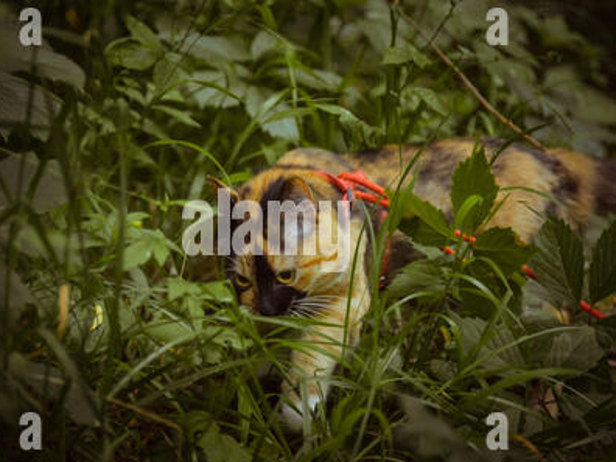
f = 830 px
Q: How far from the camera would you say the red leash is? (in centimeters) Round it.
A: approximately 66 cm
